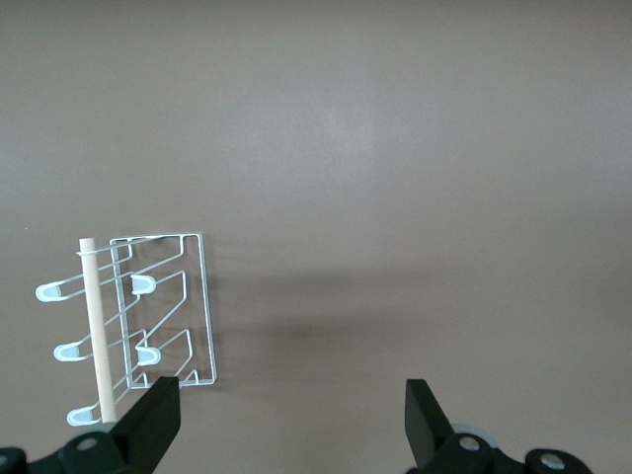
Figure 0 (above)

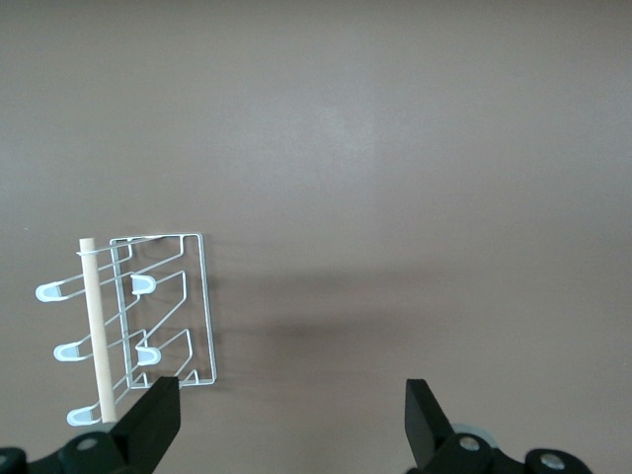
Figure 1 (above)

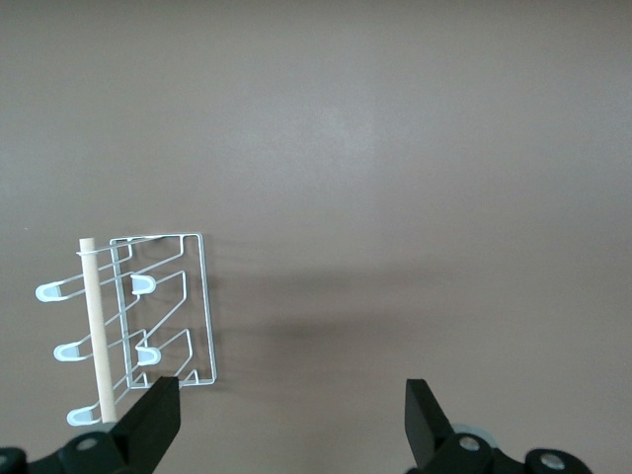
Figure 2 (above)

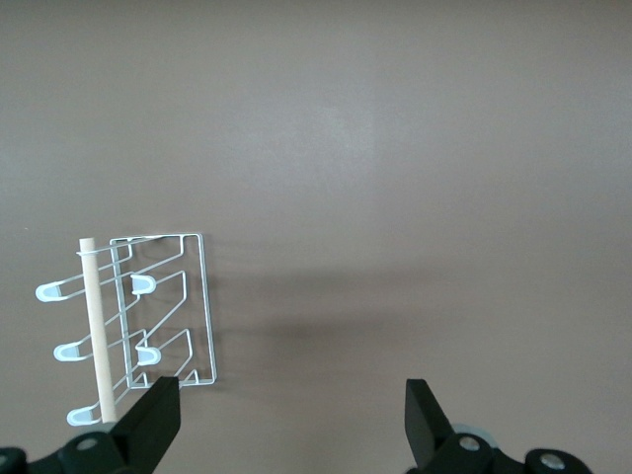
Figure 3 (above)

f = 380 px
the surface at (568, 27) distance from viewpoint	513mm
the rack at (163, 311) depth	568mm
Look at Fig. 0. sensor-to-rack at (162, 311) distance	568mm
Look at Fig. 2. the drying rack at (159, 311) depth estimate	568mm
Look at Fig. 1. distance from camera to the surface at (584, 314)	558mm
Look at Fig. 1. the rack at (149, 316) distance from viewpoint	569mm
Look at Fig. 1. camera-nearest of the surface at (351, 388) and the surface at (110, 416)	the surface at (110, 416)
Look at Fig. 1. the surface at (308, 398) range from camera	579mm
